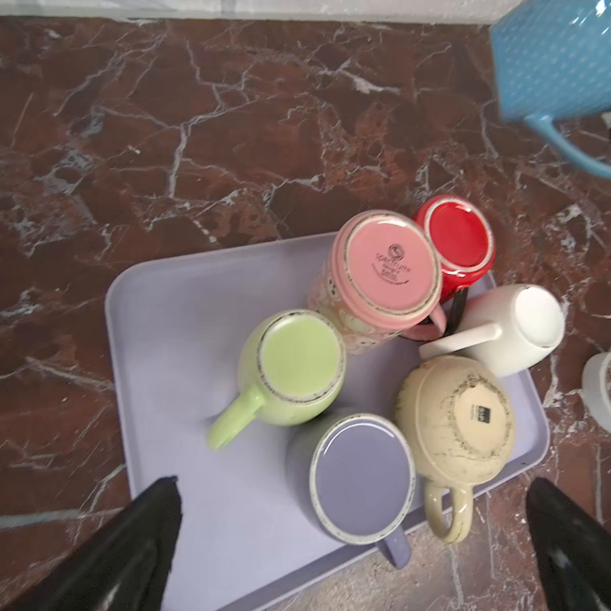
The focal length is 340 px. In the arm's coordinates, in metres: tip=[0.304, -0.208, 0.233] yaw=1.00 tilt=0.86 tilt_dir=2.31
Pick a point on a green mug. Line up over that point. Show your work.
Green mug: pixel (293, 355)
Going straight down, the gripper lands at: (280, 461)
Offset right in the image ≈ -0.006 m (measured parallel to the ground, though from here the point appears right of the landing spot)
Offset up in the image ≈ 0.063 m
Image right, in the arm's axes = (cos(yaw), sin(yaw)) = (cos(1.00), sin(1.00)) = (0.540, 0.841)
Image up, in the arm's axes = (-sin(yaw), cos(yaw)) = (-0.841, 0.540)
Move = offset right · image right + offset up · image up = -0.006 · (0.540, 0.841) + 0.063 · (-0.841, 0.540) = (-0.056, 0.029) m
Target = tip + move = (0.304, -0.208) + (-0.056, 0.029) = (0.248, -0.179) m
Length of the move = √((-0.056)² + 0.029²) = 0.063 m
Lined up before moving (within 0.02 m)? 0.063 ≥ 0.02, so no
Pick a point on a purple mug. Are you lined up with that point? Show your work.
Purple mug: pixel (350, 459)
Going straight down, the gripper lands at: (280, 461)
Offset right in the image ≈ 0.038 m
Offset up in the image ≈ 0.004 m
Image right, in the arm's axes = (cos(yaw), sin(yaw)) = (cos(1.00), sin(1.00)) = (0.540, 0.841)
Image up, in the arm's axes = (-sin(yaw), cos(yaw)) = (-0.841, 0.540)
Move = offset right · image right + offset up · image up = 0.038 · (0.540, 0.841) + 0.004 · (-0.841, 0.540) = (0.017, 0.034) m
Target = tip + move = (0.304, -0.208) + (0.017, 0.034) = (0.321, -0.174) m
Length of the move = √(0.017² + 0.034²) = 0.038 m
Lined up (within 0.02 m)? 0.038 ≥ 0.02, so no
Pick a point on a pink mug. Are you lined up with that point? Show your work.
Pink mug: pixel (374, 291)
Going straight down, the gripper lands at: (280, 461)
Offset right in the image ≈ 0.045 m
Offset up in the image ≈ 0.104 m
Image right, in the arm's axes = (cos(yaw), sin(yaw)) = (cos(1.00), sin(1.00)) = (0.540, 0.841)
Image up, in the arm's axes = (-sin(yaw), cos(yaw)) = (-0.841, 0.540)
Move = offset right · image right + offset up · image up = 0.045 · (0.540, 0.841) + 0.104 · (-0.841, 0.540) = (-0.063, 0.094) m
Target = tip + move = (0.304, -0.208) + (-0.063, 0.094) = (0.241, -0.114) m
Length of the move = √((-0.063)² + 0.094²) = 0.113 m
Lined up (within 0.02 m)? 0.113 ≥ 0.02, so no
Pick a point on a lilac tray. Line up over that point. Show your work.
Lilac tray: pixel (184, 306)
Going straight down, the gripper lands at: (280, 461)
Offset right in the image ≈ -0.093 m
Offset up in the image ≈ 0.120 m
Image right, in the arm's axes = (cos(yaw), sin(yaw)) = (cos(1.00), sin(1.00)) = (0.540, 0.841)
Image up, in the arm's axes = (-sin(yaw), cos(yaw)) = (-0.841, 0.540)
Move = offset right · image right + offset up · image up = -0.093 · (0.540, 0.841) + 0.120 · (-0.841, 0.540) = (-0.151, -0.013) m
Target = tip + move = (0.304, -0.208) + (-0.151, -0.013) = (0.153, -0.221) m
Length of the move = √((-0.151)² + (-0.013)²) = 0.152 m
Lined up before moving (within 0.02 m)? 0.152 ≥ 0.02, so no
